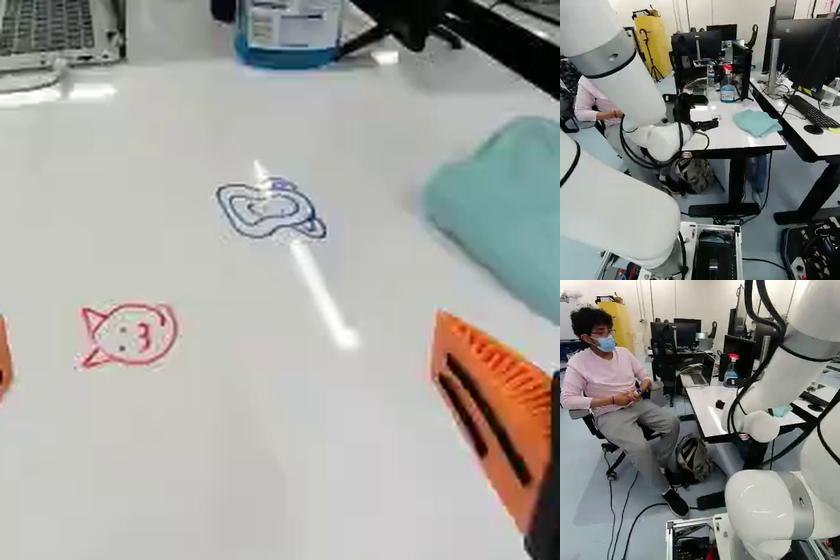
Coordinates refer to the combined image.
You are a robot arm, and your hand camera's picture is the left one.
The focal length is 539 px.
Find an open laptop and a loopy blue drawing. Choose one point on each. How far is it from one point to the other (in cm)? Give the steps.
Open laptop: at (45, 14), depth ≈ 63.1 cm
Loopy blue drawing: at (266, 210), depth ≈ 38.2 cm
Offset in the image plane ≈ 33.0 cm
Depth offset = 63.1 − 38.2 = 24.9 cm
Total distance = √(offset in the image plane² + depth offset²) = √(33.0² + 24.9²) = 41.3 cm
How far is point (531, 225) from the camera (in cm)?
33.8
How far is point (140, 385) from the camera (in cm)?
27.1
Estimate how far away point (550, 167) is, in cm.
37.8
